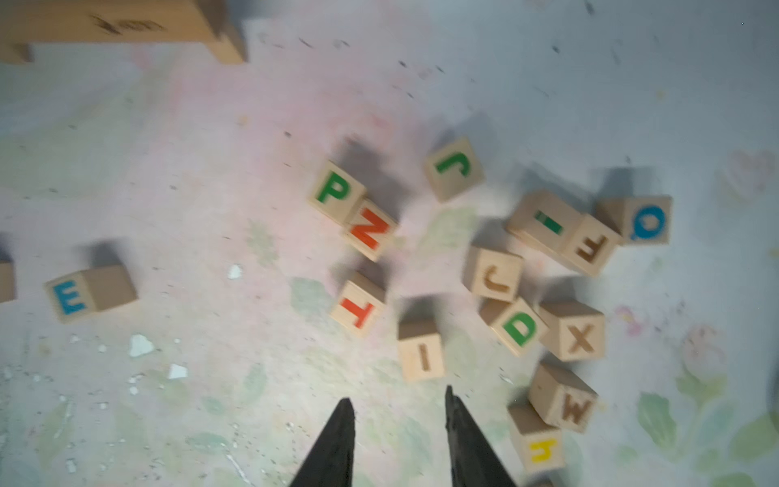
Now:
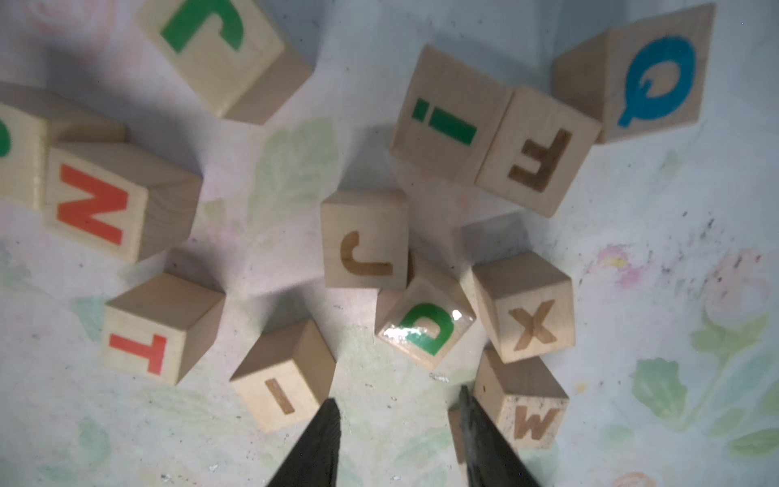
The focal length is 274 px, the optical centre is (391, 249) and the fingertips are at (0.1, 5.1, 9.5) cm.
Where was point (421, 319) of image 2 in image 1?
[517, 322]
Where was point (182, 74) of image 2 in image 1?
[429, 179]
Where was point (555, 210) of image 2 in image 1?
[599, 274]
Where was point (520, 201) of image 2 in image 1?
[579, 267]
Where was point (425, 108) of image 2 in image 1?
[540, 214]
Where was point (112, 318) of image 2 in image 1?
[350, 288]
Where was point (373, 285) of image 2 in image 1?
[496, 296]
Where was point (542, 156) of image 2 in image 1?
[593, 247]
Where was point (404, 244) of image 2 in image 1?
[517, 277]
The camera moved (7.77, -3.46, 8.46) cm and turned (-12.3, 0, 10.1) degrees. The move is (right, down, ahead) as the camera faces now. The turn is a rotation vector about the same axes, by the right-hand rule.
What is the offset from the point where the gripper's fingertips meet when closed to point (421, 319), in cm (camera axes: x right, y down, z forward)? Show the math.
In image 1: (517, 322)
Lens distortion: small
With the camera's turn undone = (517, 322) rotated by (12.3, 0, -10.1) degrees = (519, 239)
Parallax in x = 519 - 421 = 98 px
Pixels from centre = 519 - 391 = 128 px
Depth = (focal length * move right - pixels from centre * move ahead) / parallax = (274 * 7.77 - 128 * 8.46) / 98 = (2128.98 - 1082.88) / 98 = 1046.1 / 98 = 10.7 cm
Right of the camera = (x - centre x) * depth / focal length = (421 - 391) * 10.7 / 274 = 1.2 cm
Down from the camera = (y - centre y) * depth / focal length = (319 - 249) * 10.7 / 274 = 2.7 cm
Offset = (right, down, depth) - fingertips = (1.2, 2.7, 10.7) - (0.1, 5.1, 9.5) = (1.1, -2.4, 1.2) cm
Would the fingertips close on that exact spot? no
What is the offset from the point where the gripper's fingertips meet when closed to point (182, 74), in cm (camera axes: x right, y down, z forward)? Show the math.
In image 1: (429, 179)
Lens distortion: small
With the camera's turn undone = (429, 179) rotated by (12.3, 0, -10.1) degrees = (413, 106)
Parallax in x = 413 - 182 = 231 px
Pixels from centre = 413 - 391 = 22 px
Depth = (focal length * move right - pixels from centre * move ahead) / parallax = (274 * 7.77 - 22 * 8.46) / 231 = (2128.98 - 186.12) / 231 = 1942.86 / 231 = 8.4 cm
Right of the camera ~ -6.4 cm
Down from the camera ~ -5.0 cm
Offset = (right, down, depth) - fingertips = (-6.4, -5.0, 8.4) - (0.1, 5.1, 9.5) = (-6.5, -10.1, -1.1) cm
Would the fingertips close on that exact spot? no
